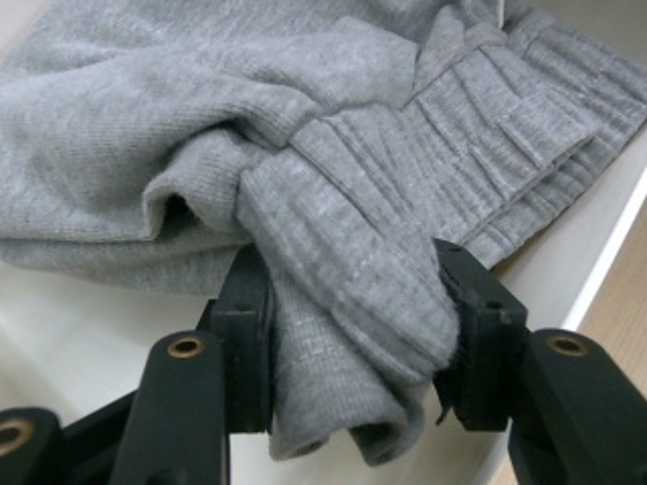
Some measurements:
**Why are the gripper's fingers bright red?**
They aren't red; they're black.

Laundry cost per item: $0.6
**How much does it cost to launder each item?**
$0.6 per item

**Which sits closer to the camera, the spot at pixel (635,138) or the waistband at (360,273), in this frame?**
waistband at (360,273)

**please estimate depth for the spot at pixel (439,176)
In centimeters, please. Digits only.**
14.2

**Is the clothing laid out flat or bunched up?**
It is bunched up and wrinkled.

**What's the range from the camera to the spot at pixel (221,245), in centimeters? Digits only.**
10.8

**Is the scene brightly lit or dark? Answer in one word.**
Bright

